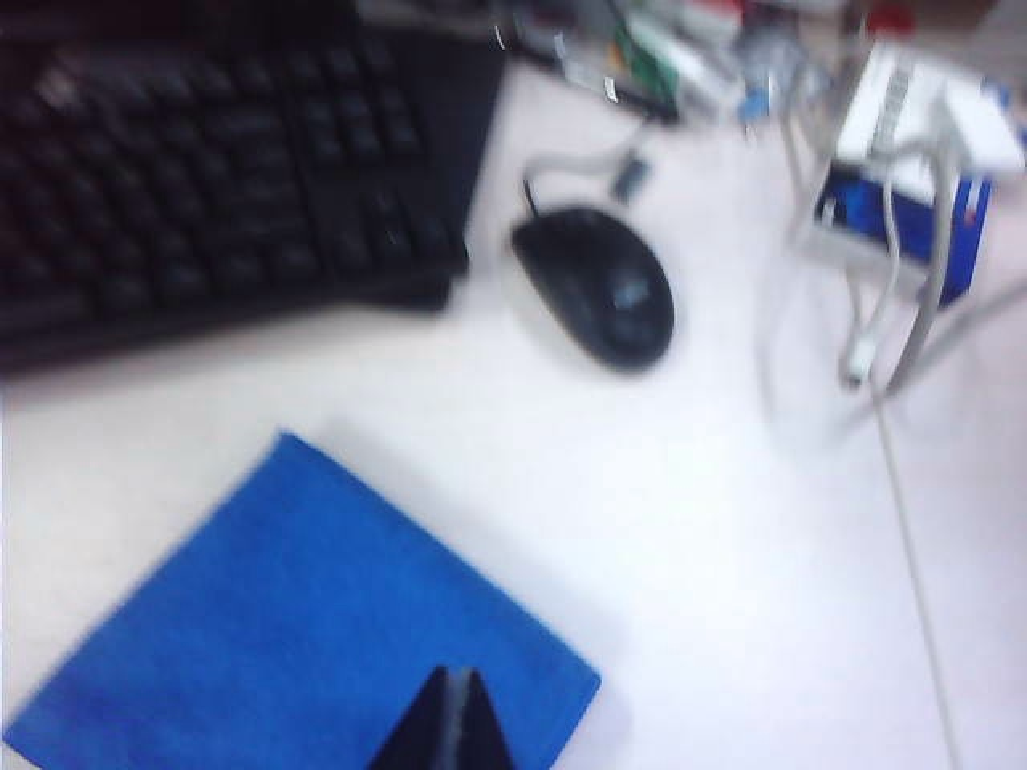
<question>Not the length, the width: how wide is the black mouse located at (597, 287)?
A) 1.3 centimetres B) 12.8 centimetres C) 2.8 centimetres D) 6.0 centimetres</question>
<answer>D) 6.0 centimetres</answer>
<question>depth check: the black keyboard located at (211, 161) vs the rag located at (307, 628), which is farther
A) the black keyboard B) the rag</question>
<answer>A) the black keyboard</answer>
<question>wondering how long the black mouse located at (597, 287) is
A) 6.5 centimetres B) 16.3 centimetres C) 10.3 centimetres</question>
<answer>C) 10.3 centimetres</answer>
